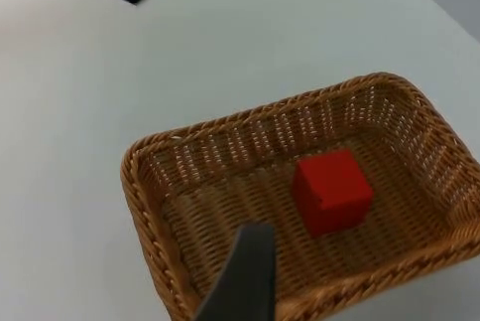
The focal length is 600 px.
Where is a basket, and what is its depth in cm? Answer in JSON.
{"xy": [143, 183], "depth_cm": 49.5}
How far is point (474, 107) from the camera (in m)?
0.671
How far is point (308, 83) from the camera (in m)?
0.666
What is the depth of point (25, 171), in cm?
55.6
